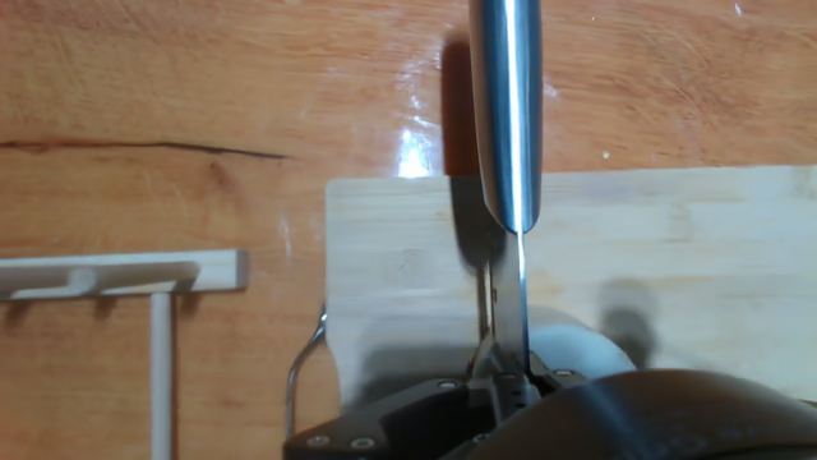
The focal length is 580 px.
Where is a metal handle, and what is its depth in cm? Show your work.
Pixel: (506, 19)
Endpoints: (476, 116), (540, 115)
Size in the image = sqrt((540 - 476)**2 + (116 - 115)**2) = 64 px
True size ~ 2.0 cm
Distance from the camera = focal length * true size / size in the image = 580 * 2.0 / 64 = 18.1 cm
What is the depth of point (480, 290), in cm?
28.3
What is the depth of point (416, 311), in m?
0.282
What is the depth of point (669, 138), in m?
0.307
